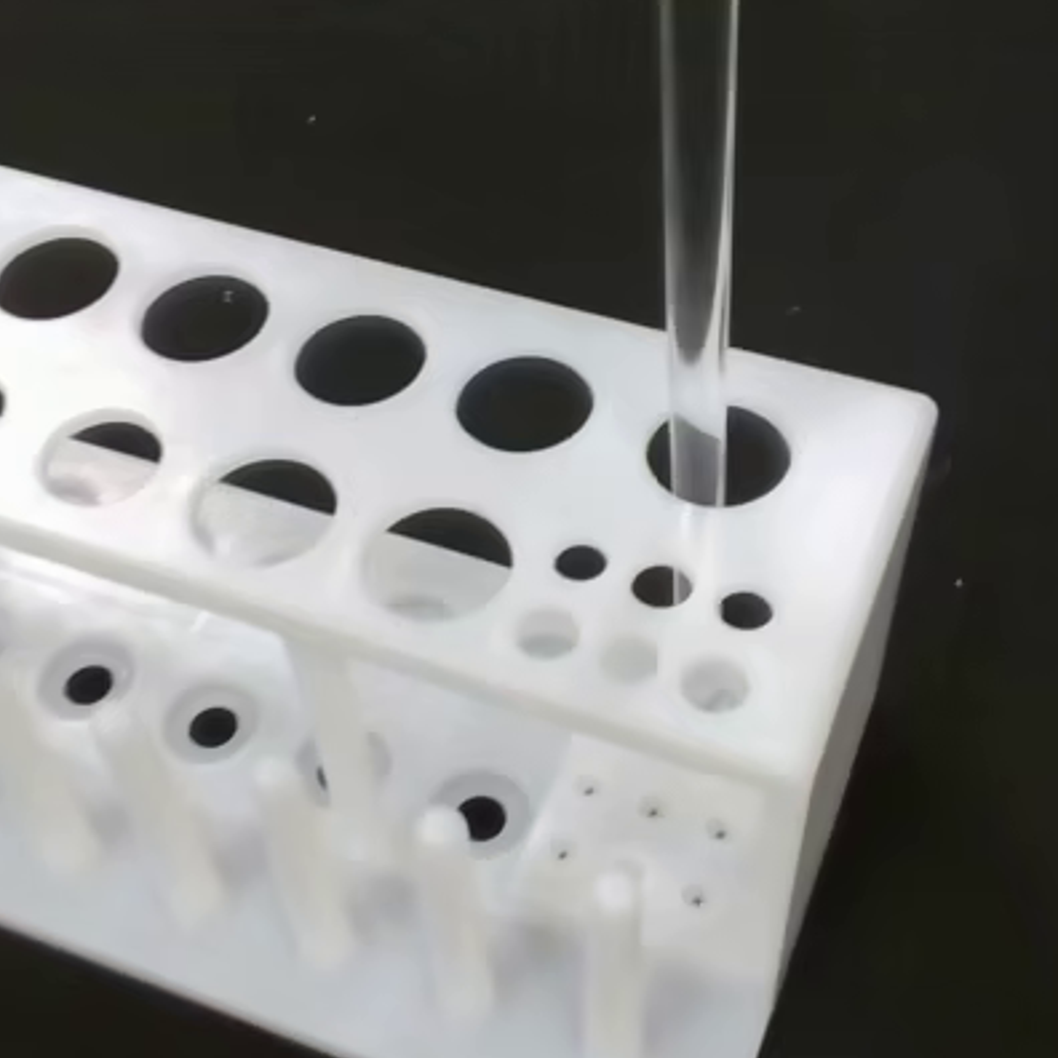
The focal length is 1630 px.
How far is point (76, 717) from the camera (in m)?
0.324
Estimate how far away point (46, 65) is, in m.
0.448
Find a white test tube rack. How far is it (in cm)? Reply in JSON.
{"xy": [300, 615], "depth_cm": 23.1}
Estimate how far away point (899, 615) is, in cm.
32.8
